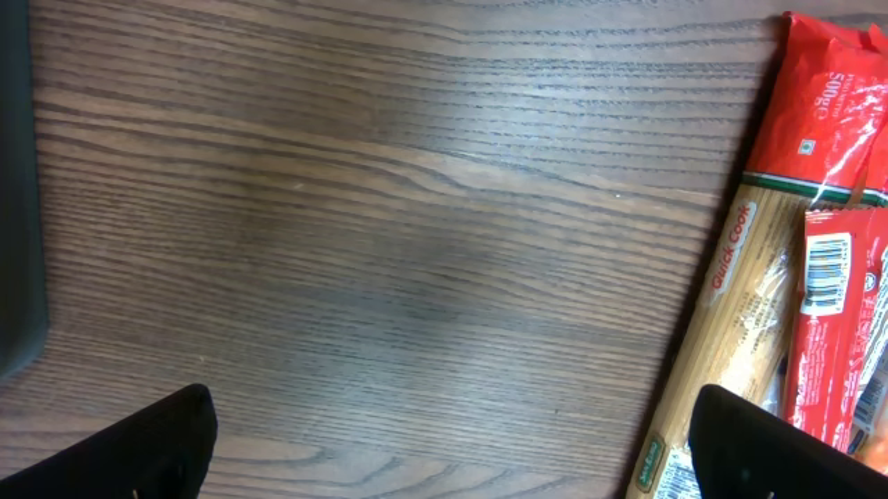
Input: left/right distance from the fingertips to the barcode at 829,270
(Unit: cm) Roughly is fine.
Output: right by 15 cm
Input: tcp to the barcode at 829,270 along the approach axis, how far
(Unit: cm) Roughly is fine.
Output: ~8 cm
